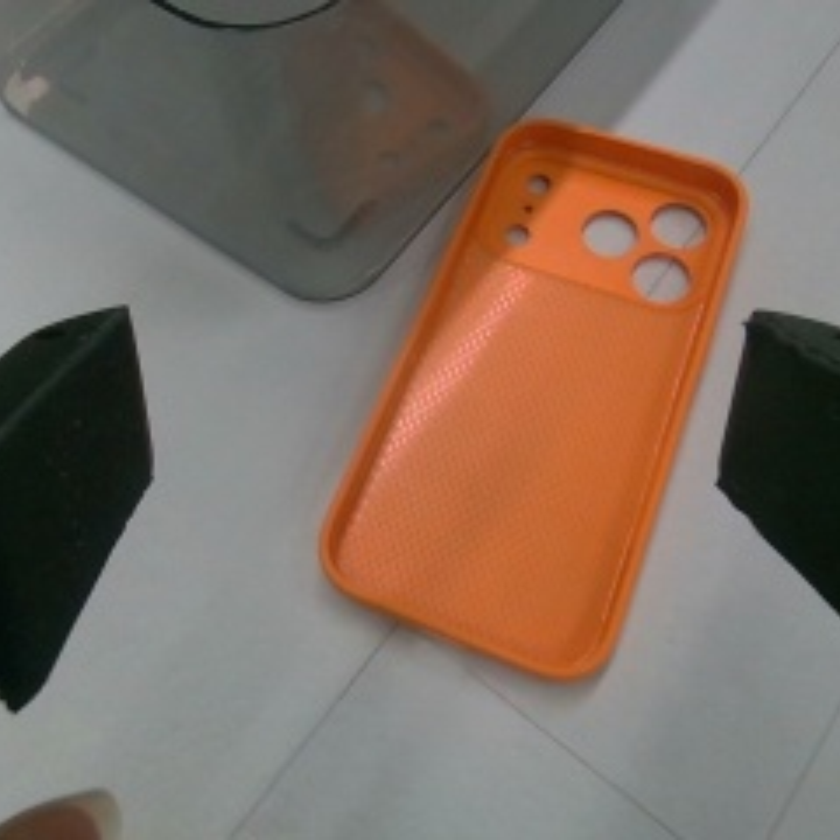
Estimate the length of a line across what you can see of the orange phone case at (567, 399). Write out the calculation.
True size ≈ 7.6 cm
Opposite edges: (406, 345), (678, 436)
Size in the image = √((678 - 406)² + (436 - 345)²) = 287 px
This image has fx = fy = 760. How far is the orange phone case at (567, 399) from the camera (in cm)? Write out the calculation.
Depth = focal length · true size / size in the image = 760 · 7.6 / 287 = 20.1 cm
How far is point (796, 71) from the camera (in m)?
0.249
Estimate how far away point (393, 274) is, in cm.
22.7
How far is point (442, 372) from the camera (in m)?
0.212
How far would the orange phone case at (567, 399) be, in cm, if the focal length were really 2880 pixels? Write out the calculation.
Depth = focal length · true size / size in the image = 2880 · 7.6 / 287 = 76.3 cm
